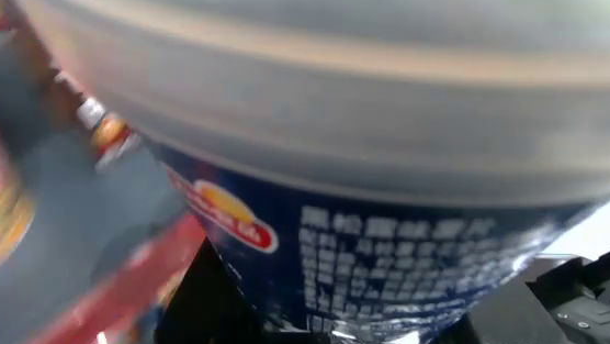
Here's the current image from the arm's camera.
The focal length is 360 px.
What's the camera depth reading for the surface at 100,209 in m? It's roughly 0.287 m from the lens.
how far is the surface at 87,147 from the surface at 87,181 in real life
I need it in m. Just about 0.028 m.
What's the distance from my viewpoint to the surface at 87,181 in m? About 0.292 m from the camera.
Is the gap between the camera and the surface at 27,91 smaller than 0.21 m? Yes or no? no
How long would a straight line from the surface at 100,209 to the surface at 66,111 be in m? About 0.087 m, straight-line.
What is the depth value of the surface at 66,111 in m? Maybe 0.296 m.
